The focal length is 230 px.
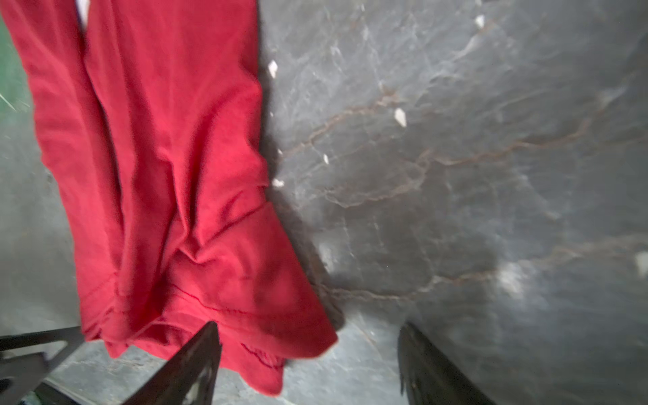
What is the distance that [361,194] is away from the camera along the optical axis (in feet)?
0.31

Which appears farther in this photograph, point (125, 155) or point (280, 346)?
point (125, 155)

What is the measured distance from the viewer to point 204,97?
99 mm

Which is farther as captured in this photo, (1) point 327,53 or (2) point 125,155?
(2) point 125,155

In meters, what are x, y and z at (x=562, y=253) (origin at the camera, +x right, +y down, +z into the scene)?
(0.079, 0.015, 0.071)

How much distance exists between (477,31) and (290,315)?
0.394ft

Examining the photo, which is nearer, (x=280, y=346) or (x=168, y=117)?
(x=280, y=346)

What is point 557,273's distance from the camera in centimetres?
7.2

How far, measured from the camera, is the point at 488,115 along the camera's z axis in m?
0.07

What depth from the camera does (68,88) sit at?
0.15 metres

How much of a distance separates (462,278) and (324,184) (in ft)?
0.20

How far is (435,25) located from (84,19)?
206mm

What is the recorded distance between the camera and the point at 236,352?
120 mm

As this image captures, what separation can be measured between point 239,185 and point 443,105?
0.281ft

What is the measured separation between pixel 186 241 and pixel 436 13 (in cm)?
14.1

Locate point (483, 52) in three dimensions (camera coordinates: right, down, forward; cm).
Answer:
(5.4, -4.4, 7.1)

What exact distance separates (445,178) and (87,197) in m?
0.23

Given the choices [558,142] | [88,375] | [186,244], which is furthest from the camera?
[88,375]

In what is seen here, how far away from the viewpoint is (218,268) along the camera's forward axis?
11.5 cm

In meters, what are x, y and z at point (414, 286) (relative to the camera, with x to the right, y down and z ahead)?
(0.042, 0.031, 0.091)

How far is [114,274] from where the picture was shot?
16.2 centimetres

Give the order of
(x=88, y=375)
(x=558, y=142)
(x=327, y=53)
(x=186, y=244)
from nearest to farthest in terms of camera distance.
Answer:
(x=558, y=142) → (x=327, y=53) → (x=186, y=244) → (x=88, y=375)

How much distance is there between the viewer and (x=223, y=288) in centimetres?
11.3
